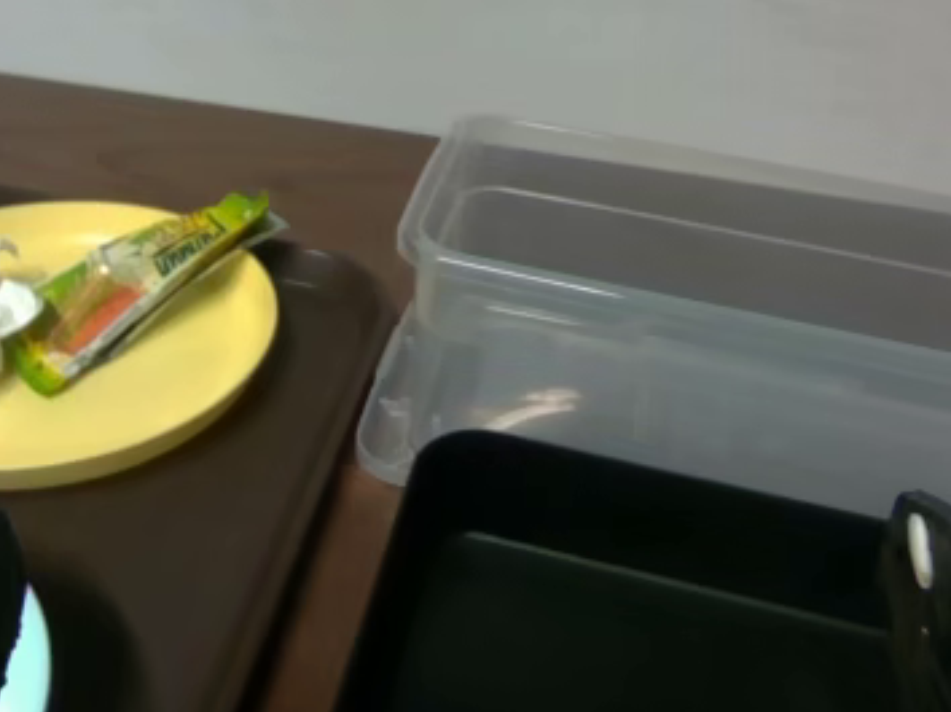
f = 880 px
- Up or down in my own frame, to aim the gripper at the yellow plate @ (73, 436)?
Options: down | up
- down
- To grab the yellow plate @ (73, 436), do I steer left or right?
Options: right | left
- left
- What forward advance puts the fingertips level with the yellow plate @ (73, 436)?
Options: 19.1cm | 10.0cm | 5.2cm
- 19.1cm
